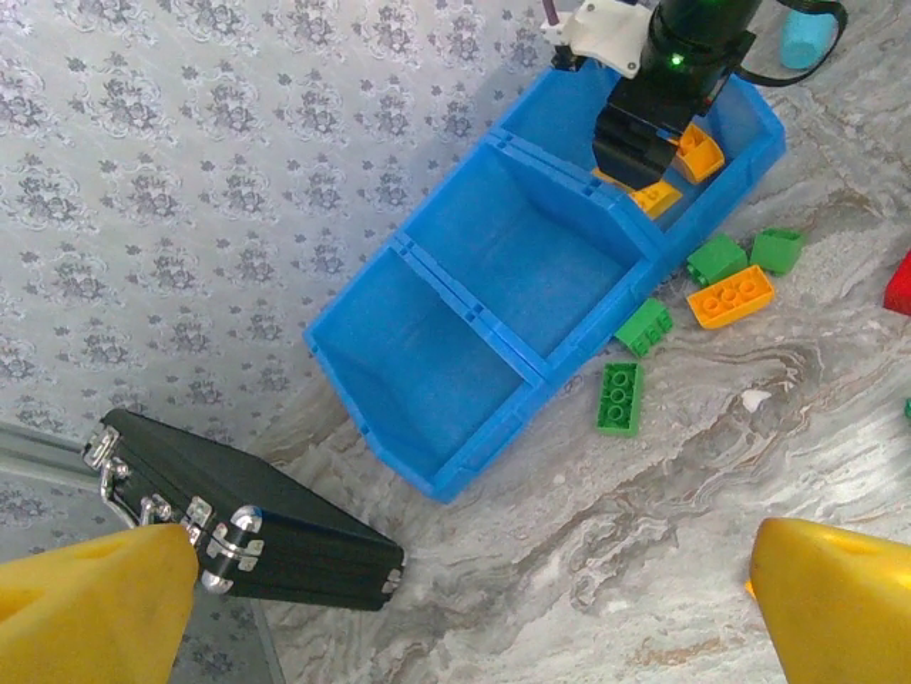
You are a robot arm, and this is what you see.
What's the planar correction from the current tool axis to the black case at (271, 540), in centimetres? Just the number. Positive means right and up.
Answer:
(-14.7, -24.1)
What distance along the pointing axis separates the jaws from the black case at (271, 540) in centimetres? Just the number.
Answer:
24.1
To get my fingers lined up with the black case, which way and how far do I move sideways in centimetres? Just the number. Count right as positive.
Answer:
-14.7
